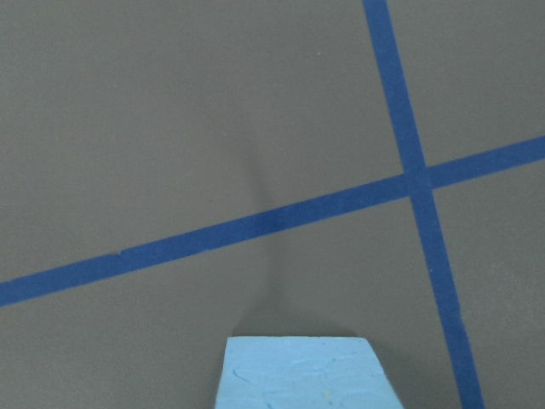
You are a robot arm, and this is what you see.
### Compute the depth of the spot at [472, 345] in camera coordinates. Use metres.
Roughly 0.177 m.

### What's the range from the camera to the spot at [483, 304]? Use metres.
Maybe 0.176 m.

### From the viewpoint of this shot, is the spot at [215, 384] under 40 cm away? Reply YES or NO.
YES

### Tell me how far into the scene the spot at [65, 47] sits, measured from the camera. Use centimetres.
It's roughly 16.4 cm from the lens.

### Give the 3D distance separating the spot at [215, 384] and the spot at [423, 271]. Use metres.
Approximately 0.104 m.

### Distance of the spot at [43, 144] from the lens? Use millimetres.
Close to 166 mm.

